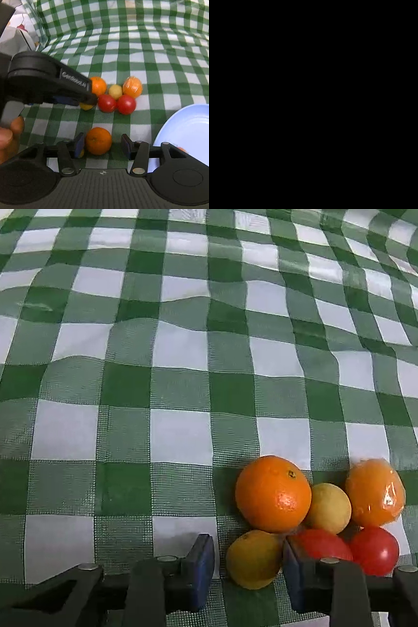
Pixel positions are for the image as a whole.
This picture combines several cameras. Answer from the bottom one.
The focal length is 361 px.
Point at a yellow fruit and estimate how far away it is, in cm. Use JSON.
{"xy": [253, 558], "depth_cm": 15.2}
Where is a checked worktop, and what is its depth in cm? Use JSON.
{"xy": [115, 405], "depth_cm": 17.9}
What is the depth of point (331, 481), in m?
0.211
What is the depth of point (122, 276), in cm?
21.8
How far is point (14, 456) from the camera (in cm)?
14.8
